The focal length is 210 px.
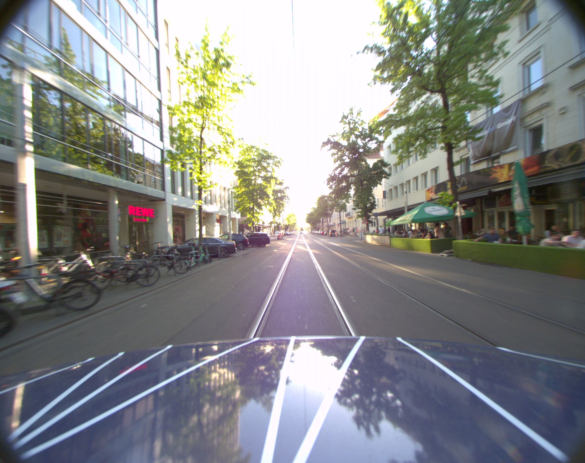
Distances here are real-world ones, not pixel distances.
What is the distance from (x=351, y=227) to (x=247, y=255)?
136 feet

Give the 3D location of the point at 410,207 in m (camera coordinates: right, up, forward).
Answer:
(11.45, 2.57, 20.06)

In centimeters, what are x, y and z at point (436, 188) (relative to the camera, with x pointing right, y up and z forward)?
(1136, 357, 1632)

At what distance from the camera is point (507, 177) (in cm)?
1071

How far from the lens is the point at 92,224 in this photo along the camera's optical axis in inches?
512

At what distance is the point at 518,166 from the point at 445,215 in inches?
205

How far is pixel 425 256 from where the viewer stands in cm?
1179

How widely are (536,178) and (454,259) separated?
195 inches

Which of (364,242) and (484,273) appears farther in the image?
(364,242)

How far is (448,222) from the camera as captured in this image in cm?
1591

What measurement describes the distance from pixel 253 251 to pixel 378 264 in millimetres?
13126

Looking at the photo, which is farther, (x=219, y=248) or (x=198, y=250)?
(x=219, y=248)

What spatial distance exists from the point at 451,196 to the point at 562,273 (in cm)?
601

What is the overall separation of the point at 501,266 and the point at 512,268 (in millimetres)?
428

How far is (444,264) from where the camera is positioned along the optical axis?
9125 millimetres

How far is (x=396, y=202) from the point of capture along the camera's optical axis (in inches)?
1098

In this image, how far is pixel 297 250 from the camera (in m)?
17.7

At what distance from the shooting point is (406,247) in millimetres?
15204

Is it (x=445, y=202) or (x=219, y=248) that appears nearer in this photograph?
(x=445, y=202)

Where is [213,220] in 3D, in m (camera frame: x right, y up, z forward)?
(-8.77, 1.43, 22.59)

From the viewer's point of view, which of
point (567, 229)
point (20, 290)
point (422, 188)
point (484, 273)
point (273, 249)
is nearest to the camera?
point (20, 290)

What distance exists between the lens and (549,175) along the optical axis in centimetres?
887

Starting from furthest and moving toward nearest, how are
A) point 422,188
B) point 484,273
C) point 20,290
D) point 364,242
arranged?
point 364,242 → point 422,188 → point 484,273 → point 20,290
